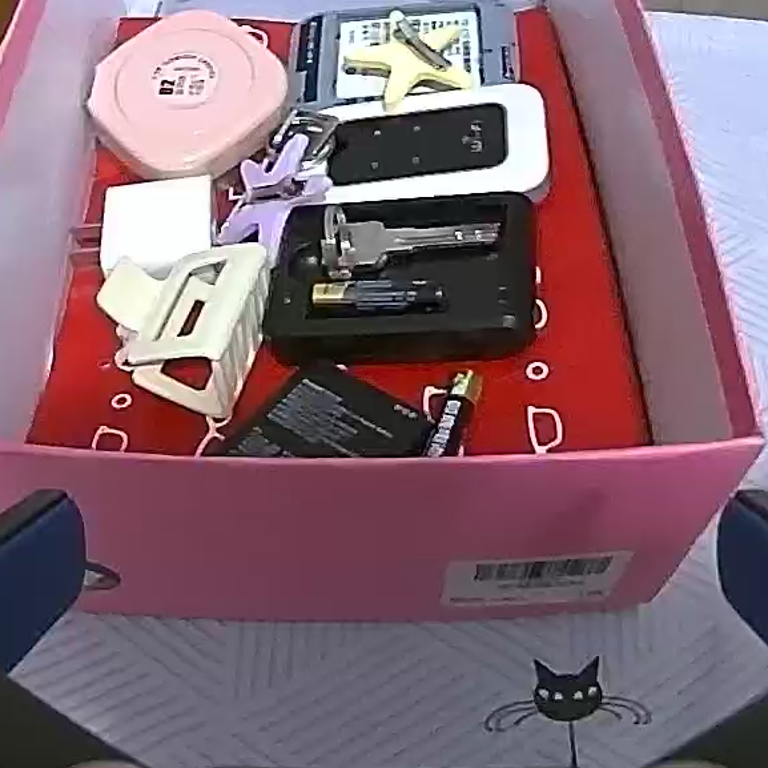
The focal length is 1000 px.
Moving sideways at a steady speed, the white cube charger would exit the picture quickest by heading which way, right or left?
left

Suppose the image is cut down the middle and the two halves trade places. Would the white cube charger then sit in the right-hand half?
yes

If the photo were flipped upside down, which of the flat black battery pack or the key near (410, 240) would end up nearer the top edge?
the flat black battery pack

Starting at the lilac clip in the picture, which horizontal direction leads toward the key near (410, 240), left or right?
right

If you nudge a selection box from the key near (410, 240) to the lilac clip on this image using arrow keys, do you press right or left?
left

